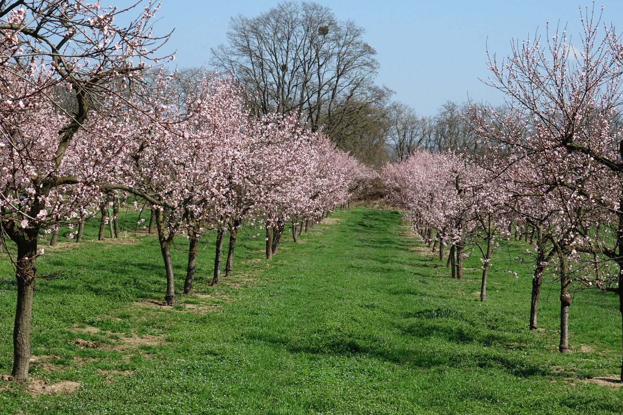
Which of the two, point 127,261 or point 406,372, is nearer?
point 406,372

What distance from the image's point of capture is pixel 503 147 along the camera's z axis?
55.7 ft

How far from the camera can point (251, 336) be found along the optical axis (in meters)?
13.5

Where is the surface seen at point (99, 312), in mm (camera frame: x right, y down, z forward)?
(-6003, 2981, 14086)

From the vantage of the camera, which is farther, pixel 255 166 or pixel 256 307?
pixel 255 166

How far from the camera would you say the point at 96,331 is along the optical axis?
12.7 meters

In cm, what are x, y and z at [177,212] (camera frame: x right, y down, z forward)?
(-439, 16, 1616)

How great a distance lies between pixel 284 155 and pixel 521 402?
17.1 metres

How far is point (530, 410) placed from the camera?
8921 mm

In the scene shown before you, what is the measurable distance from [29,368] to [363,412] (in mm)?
6445

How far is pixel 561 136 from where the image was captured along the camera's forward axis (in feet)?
34.8

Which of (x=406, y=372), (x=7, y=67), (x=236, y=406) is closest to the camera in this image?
(x=7, y=67)

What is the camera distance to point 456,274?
27.4 meters

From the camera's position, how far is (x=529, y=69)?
12.2m

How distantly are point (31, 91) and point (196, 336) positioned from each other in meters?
7.00

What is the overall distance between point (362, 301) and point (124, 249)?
13.3 meters

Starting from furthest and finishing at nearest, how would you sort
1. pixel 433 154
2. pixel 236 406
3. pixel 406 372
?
pixel 433 154 → pixel 406 372 → pixel 236 406

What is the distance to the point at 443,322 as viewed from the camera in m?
15.8

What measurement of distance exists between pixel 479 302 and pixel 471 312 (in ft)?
8.07

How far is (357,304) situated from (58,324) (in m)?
9.53

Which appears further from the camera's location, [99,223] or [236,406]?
[99,223]

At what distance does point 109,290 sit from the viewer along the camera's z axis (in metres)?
16.5

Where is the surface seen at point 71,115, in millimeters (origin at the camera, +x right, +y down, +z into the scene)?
(-2734, -1046, 5626)
